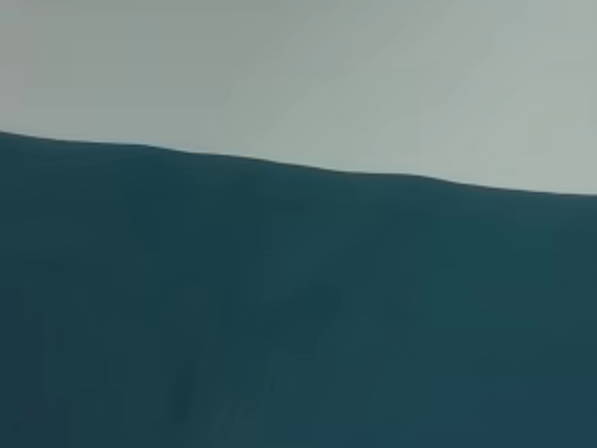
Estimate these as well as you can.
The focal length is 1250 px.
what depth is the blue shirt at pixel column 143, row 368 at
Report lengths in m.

0.368m

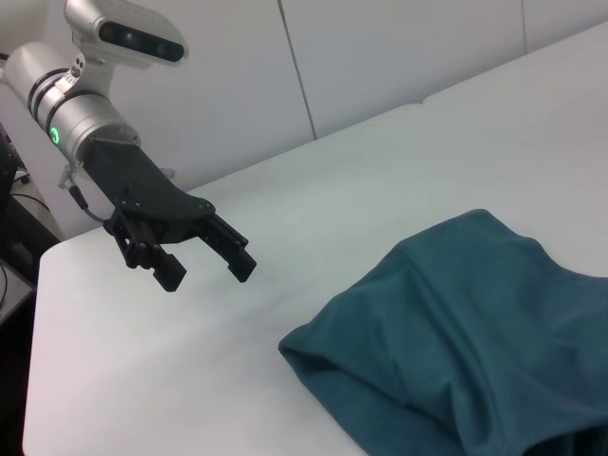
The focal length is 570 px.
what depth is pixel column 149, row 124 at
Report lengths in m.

0.798m

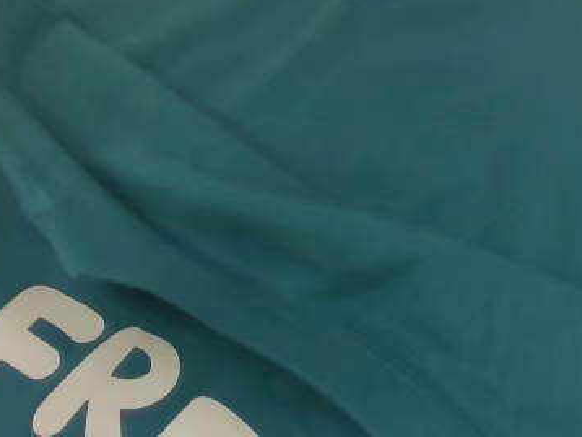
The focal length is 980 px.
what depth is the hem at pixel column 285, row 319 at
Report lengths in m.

0.343m

